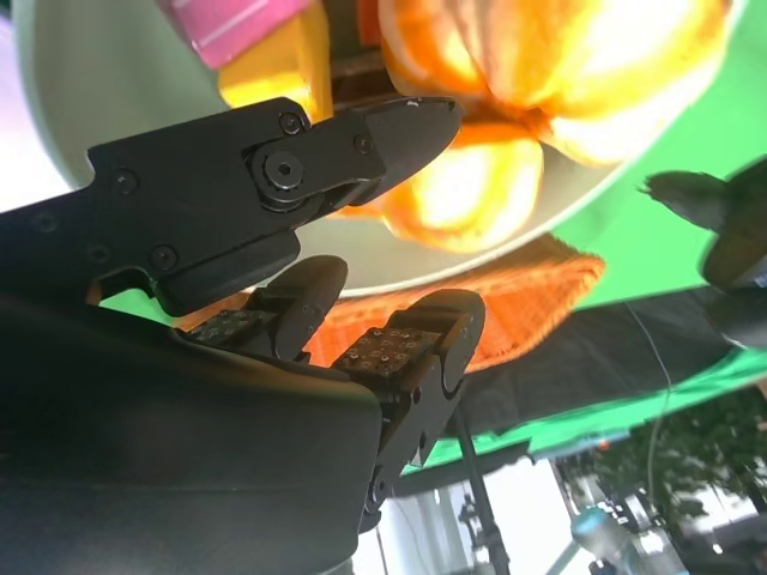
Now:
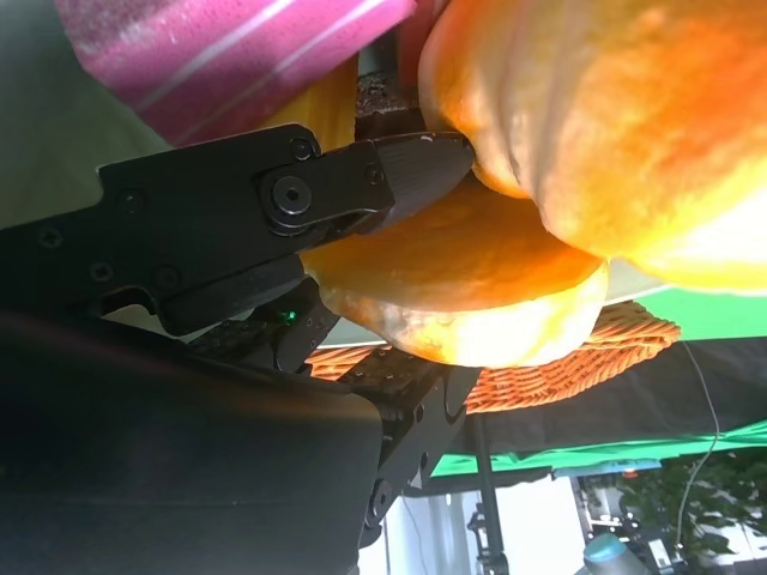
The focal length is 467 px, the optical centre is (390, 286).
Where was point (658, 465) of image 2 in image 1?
[627, 434]
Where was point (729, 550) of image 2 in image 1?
[704, 511]
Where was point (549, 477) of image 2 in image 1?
[529, 460]
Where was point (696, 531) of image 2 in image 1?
[673, 499]
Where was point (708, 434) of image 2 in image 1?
[663, 388]
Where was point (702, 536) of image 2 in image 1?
[679, 503]
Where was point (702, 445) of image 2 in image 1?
[659, 400]
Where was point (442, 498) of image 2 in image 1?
[431, 497]
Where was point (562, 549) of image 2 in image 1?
[551, 529]
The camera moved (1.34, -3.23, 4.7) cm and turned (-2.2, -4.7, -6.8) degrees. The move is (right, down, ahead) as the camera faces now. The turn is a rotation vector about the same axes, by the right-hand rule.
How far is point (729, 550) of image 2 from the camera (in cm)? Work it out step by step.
Same point in image 1: (704, 511)
Lens distortion: small
Corrected for the turn = (704, 511) rotated by (2.2, 4.7, 6.8) degrees = (726, 541)
Disparity in y = 541 - 550 = -9 px, too small to triangulate
Depth ~ 336.1 cm
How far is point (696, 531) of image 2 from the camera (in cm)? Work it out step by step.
Same point in image 1: (673, 499)
Lens distortion: small
Corrected for the turn = (673, 499) rotated by (2.2, 4.7, 6.8) degrees = (694, 523)
Disparity in y = 523 - 531 = -8 px, too small to triangulate
Depth ~ 339.5 cm
